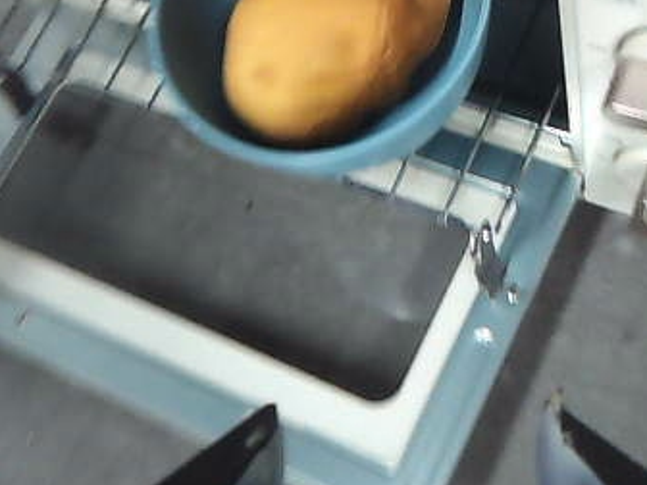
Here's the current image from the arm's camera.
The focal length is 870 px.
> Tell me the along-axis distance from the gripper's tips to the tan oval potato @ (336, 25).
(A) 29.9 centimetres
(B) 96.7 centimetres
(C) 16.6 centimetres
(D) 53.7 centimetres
C
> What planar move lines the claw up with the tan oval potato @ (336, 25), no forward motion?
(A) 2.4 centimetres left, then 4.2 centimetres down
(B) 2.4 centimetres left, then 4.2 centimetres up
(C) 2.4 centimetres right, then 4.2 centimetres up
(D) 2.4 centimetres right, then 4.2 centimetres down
B
